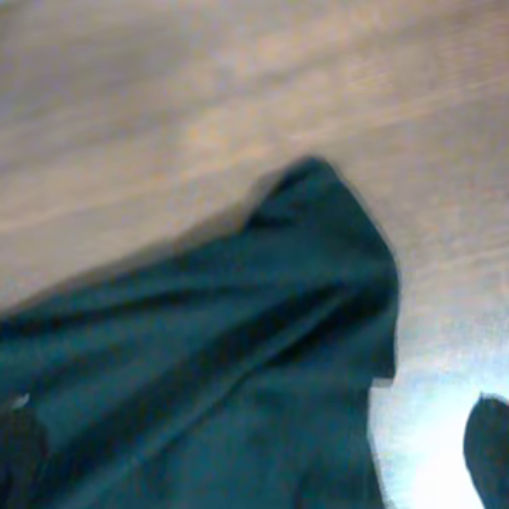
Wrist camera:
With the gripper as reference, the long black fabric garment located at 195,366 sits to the left.
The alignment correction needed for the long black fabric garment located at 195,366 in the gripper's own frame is 35 millimetres left and 104 millimetres down.
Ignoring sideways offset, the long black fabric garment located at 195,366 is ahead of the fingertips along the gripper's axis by 149 millimetres.
